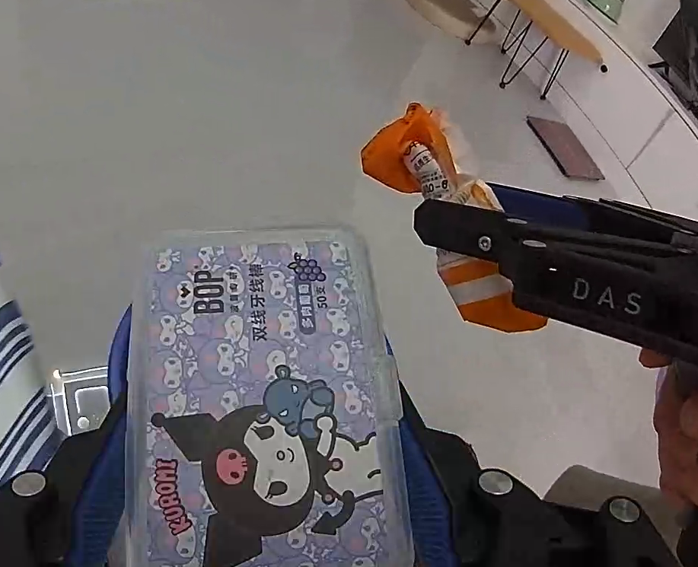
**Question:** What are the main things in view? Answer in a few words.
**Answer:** Cartoon-printed plastic case, orange wrapped item, black grippers, hand

**Question:** How far away from the viewer does the point at <419, 159> sit? Report lengths in meters. Use a full sentence.
**Answer:** The range from the camera to the point at <419, 159> is 0.187 m.

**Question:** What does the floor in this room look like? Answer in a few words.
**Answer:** Smooth and light grey

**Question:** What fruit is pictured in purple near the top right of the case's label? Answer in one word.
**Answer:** Grapes

